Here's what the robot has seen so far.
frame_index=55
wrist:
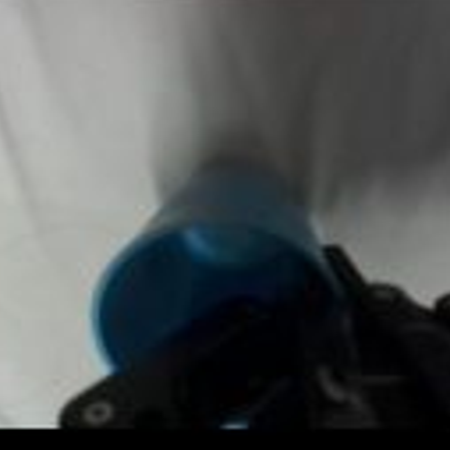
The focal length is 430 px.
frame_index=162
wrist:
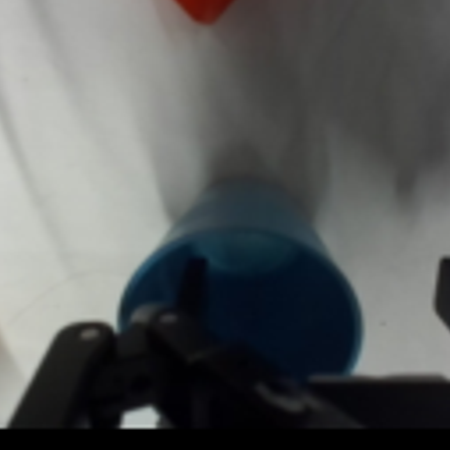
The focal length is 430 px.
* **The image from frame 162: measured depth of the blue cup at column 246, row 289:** 20.0 cm
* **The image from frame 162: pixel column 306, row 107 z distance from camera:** 18.7 cm
